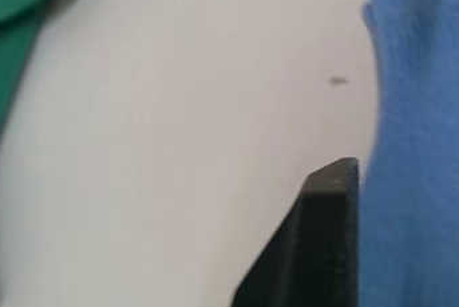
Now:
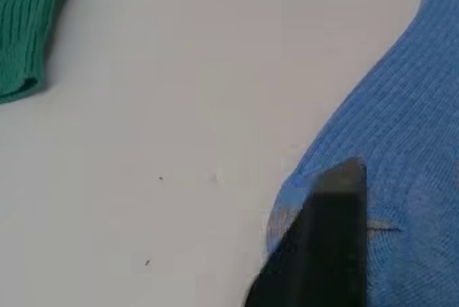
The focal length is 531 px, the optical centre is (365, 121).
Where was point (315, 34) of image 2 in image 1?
[280, 153]
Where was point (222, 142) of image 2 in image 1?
out of view
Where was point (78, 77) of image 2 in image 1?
[29, 280]
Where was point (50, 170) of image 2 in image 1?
out of view
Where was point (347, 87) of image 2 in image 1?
hidden
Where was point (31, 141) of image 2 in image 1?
out of view
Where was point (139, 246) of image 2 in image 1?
out of view
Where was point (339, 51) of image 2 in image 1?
[312, 167]
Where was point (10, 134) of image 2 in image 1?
out of view
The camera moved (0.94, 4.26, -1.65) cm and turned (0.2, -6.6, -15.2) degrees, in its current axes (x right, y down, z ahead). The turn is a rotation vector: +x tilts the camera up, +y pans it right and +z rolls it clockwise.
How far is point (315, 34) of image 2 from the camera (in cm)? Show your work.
In image 1: (280, 153)
Lens distortion: small
Without the rotation = (280, 153) rotated by (-0.2, 6.6, 15.2) degrees = (336, 139)
Shift in y = 139 - 34 = 105 px
Pixels from centre = 139 - 121 = 18 px
Depth = (focal length × move down - pixels from centre × move ahead) / shift = (531 × 4.26 - 18 × (-1.65)) / 105 = (2262.06 - (-29.7)) / 105 = 2291.76 / 105 = 21.8 cm
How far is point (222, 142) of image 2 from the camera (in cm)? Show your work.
In image 1: out of view, so can't triangulate
Depth ≈ 18.4 cm
